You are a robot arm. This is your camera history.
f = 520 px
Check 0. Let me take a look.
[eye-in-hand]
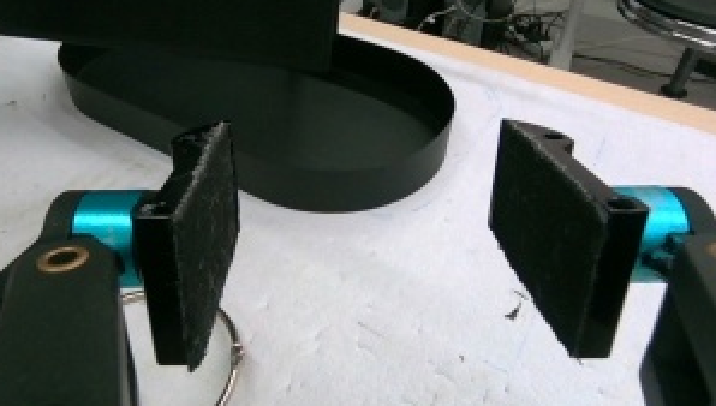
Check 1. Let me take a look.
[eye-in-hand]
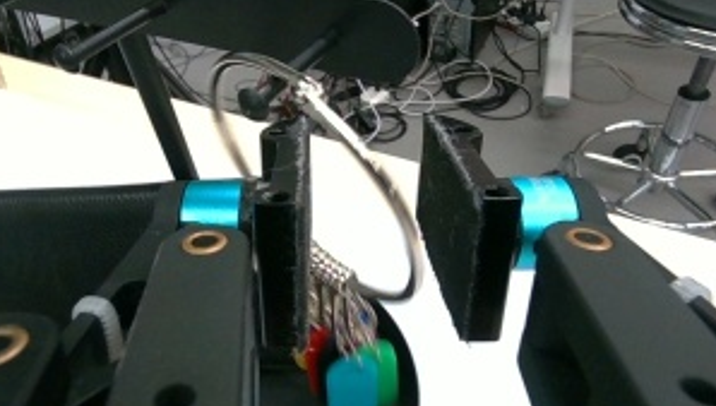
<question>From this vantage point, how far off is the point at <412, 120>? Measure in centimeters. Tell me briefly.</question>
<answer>148.9 centimetres.</answer>
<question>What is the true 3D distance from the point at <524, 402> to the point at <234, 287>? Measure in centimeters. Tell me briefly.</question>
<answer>It comes to 22.3 centimetres.</answer>
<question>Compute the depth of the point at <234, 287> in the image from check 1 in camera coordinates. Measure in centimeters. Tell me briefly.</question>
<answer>The point at <234, 287> in the image from check 1 sits about 6.4 centimetres away.</answer>
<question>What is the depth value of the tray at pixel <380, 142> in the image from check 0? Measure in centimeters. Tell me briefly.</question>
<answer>Around 33.7 centimetres.</answer>
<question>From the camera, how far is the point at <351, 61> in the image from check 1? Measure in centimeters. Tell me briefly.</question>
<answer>It's roughly 14.9 centimetres from the lens.</answer>
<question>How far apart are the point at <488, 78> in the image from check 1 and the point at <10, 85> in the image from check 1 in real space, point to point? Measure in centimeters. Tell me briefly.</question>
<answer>It comes to 133.4 centimetres.</answer>
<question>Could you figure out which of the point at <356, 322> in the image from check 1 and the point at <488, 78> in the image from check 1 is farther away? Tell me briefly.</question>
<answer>That's the point at <488, 78> in the image from check 1.</answer>
